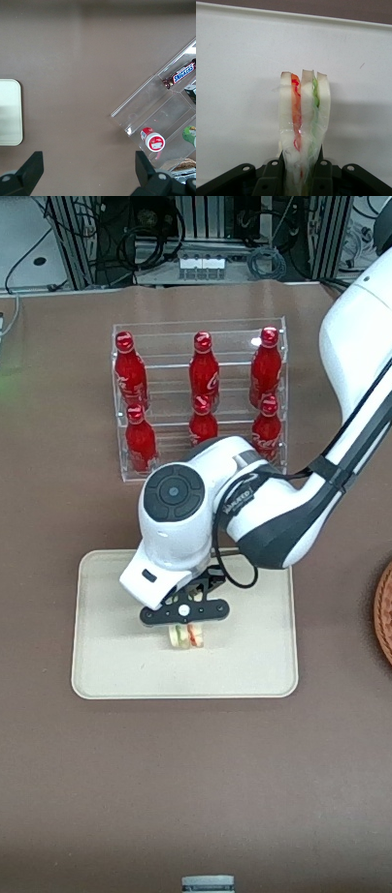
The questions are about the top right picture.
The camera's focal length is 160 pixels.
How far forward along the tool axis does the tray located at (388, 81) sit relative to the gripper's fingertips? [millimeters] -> Close to 75 millimeters.
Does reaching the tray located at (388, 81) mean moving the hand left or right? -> The answer is right.
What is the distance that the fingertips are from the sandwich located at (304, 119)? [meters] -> Close to 0.05 meters.
